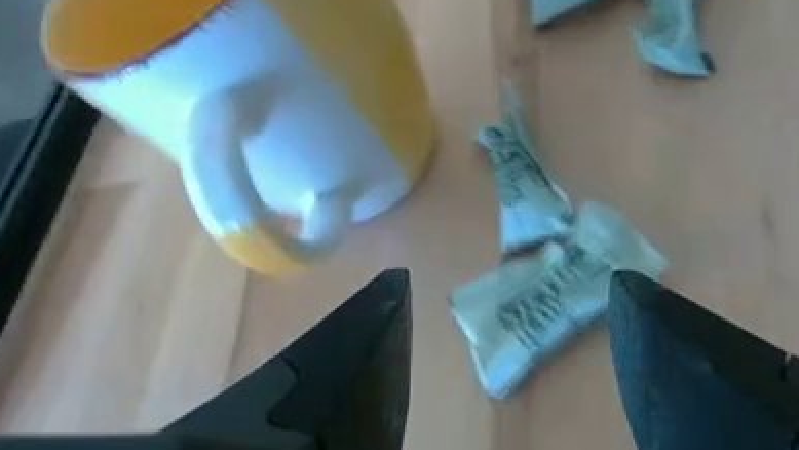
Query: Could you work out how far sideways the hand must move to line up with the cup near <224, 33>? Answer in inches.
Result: left: 2.4
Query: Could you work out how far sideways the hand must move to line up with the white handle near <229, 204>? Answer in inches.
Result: left: 2.4
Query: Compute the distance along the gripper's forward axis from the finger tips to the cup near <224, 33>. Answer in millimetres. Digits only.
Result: 53
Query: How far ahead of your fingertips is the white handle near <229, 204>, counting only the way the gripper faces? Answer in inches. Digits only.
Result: 1.7
